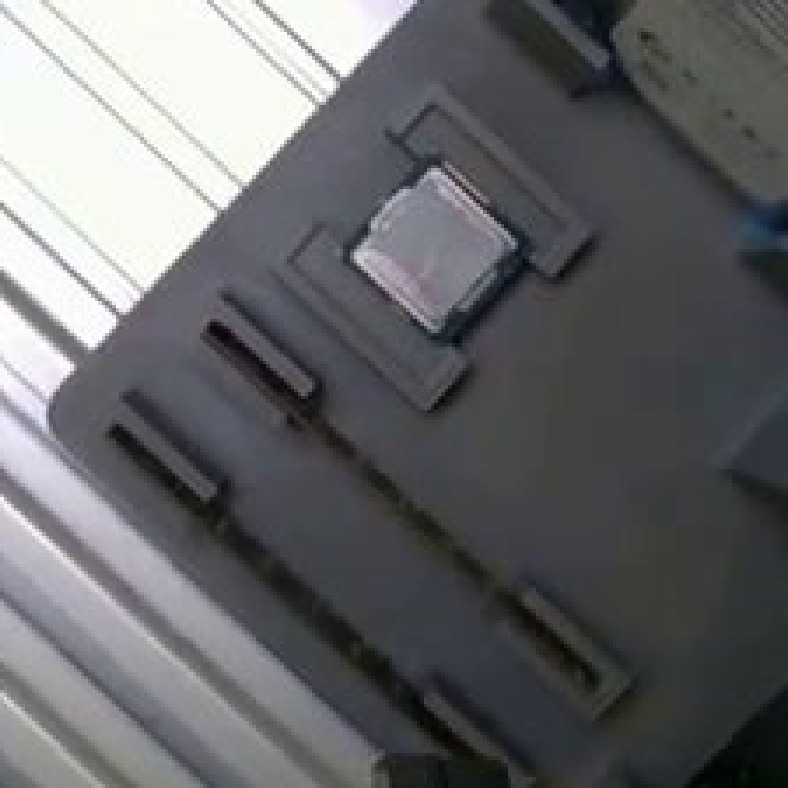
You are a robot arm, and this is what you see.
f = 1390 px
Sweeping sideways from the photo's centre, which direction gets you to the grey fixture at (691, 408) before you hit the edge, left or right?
right

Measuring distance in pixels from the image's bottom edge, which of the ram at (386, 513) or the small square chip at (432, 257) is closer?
the ram

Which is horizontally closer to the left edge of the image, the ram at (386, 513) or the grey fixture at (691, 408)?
the ram

